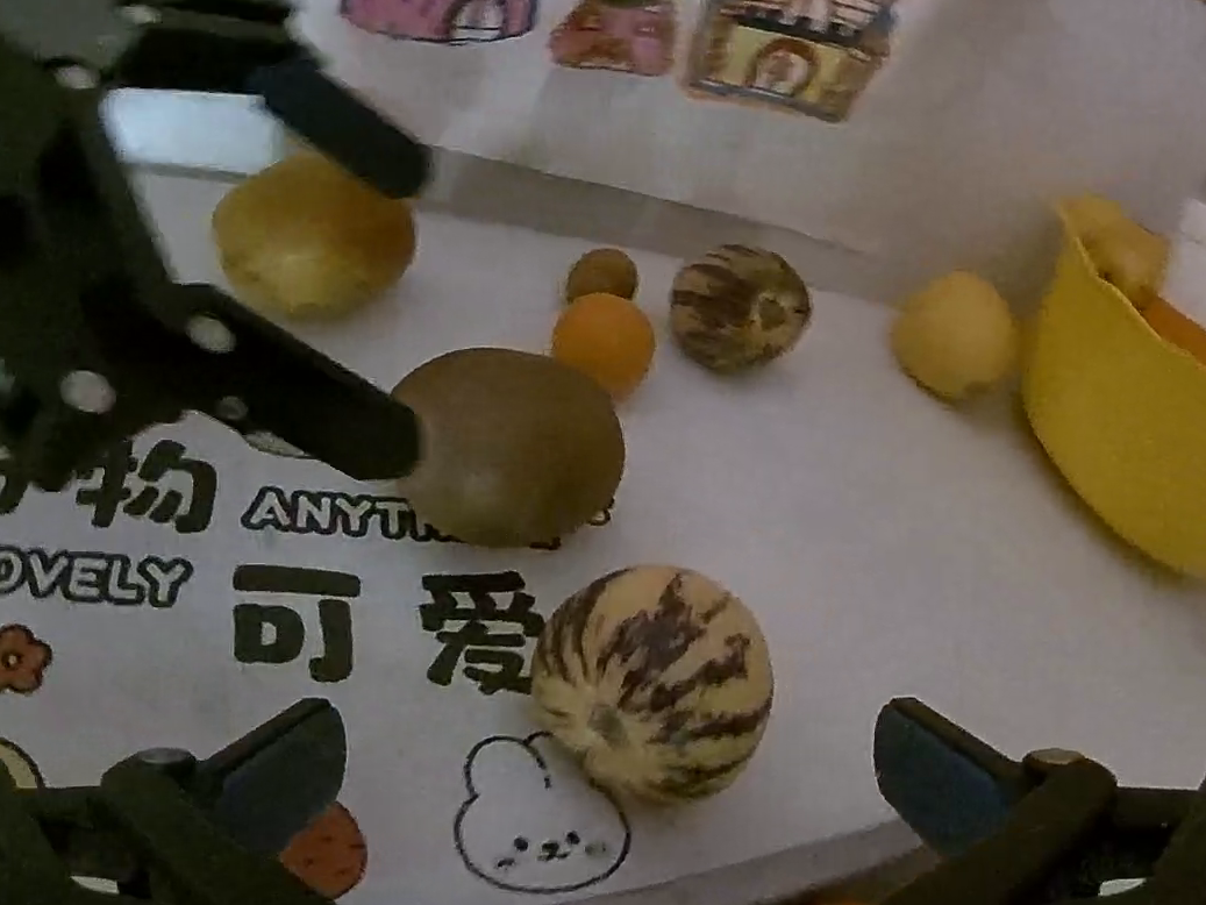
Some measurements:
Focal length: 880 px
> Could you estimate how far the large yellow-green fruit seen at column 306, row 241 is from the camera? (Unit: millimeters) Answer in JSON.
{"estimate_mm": 242}
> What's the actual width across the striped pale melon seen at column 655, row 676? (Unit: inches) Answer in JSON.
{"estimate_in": 2.0}
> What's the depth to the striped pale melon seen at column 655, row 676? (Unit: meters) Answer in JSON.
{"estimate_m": 0.170}
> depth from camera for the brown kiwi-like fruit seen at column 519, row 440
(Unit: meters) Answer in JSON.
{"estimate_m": 0.207}
